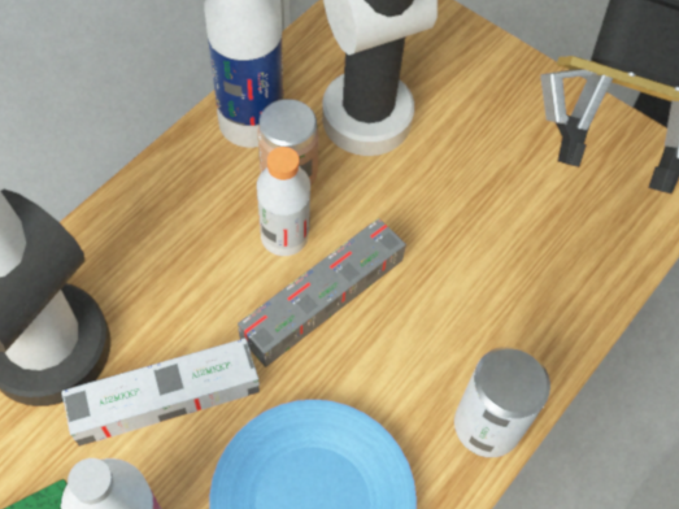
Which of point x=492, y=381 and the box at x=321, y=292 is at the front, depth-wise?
Point x=492, y=381
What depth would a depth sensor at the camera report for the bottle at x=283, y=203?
Around 34.9 inches
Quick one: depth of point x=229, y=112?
Around 39.1 inches
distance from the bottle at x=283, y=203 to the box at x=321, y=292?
Around 3.9 inches
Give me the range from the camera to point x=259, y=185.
Around 35.2 inches
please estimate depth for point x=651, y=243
Around 39.3 inches
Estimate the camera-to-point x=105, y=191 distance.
Around 39.6 inches
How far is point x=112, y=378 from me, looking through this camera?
Around 33.8 inches
